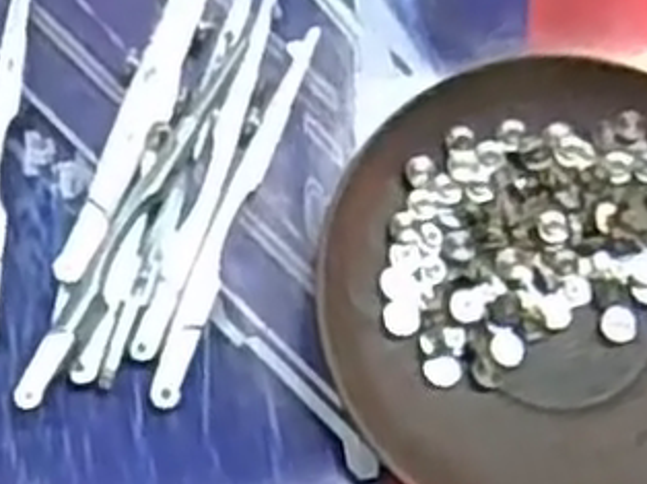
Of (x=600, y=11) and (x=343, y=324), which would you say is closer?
(x=343, y=324)

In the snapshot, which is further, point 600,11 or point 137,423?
point 600,11

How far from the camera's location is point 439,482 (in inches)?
12.30

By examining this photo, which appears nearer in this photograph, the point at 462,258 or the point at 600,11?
the point at 462,258

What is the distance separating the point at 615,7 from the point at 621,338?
9.1cm

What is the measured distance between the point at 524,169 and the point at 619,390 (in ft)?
0.188

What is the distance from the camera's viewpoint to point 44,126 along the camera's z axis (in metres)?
0.343

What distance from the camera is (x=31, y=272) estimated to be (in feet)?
1.092

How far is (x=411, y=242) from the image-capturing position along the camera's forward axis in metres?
0.333

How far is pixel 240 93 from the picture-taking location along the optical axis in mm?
346

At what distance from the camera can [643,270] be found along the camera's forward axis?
338 millimetres

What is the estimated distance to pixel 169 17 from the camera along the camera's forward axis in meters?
0.348

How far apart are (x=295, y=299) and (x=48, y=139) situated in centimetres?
7.4

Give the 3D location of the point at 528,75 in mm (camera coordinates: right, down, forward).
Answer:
(51, -42, 347)

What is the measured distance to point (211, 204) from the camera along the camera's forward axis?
1.106 ft

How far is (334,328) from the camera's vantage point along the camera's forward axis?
319 millimetres

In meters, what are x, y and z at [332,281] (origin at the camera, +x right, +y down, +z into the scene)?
(0.002, 0.009, 0.324)

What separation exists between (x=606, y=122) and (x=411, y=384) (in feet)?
0.271

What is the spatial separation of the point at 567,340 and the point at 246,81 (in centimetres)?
10.1

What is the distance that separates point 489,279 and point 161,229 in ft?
0.261

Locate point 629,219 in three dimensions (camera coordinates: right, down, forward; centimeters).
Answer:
(7.4, -0.6, 33.8)
